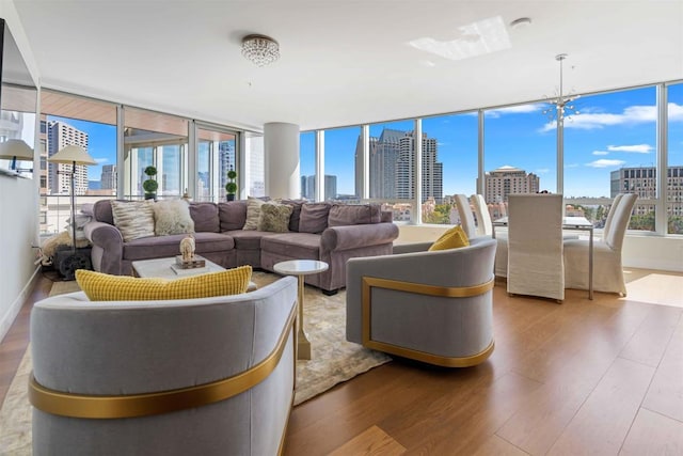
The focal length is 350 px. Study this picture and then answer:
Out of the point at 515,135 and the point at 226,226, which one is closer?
the point at 226,226

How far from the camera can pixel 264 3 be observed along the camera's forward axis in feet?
9.20

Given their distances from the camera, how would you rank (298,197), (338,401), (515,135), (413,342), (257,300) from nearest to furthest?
(257,300)
(338,401)
(413,342)
(515,135)
(298,197)

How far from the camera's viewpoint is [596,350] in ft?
7.06

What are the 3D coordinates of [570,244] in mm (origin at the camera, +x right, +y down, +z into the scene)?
(2320, 162, 3568)

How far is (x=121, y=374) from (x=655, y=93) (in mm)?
6470

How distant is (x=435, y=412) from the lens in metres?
1.53

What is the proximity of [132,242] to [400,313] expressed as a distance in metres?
2.92

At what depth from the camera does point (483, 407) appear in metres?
1.57

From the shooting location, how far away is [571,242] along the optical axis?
3.57 meters

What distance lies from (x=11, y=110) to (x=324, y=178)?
5.99m

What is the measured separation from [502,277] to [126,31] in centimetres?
455

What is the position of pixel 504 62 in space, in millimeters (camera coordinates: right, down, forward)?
(1813, -1843, 3922)

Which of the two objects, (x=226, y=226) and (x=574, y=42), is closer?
(x=574, y=42)

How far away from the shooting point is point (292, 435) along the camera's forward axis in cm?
138

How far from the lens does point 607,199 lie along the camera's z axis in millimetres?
5008

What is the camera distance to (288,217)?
14.9ft

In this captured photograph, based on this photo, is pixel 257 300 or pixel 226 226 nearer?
pixel 257 300

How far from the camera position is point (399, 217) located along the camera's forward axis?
708 centimetres

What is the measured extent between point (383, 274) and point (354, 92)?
379 cm

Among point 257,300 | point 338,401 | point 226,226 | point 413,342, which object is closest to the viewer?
point 257,300

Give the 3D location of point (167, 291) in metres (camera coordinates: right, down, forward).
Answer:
(-0.44, 0.16, 0.88)

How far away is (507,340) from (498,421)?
959mm
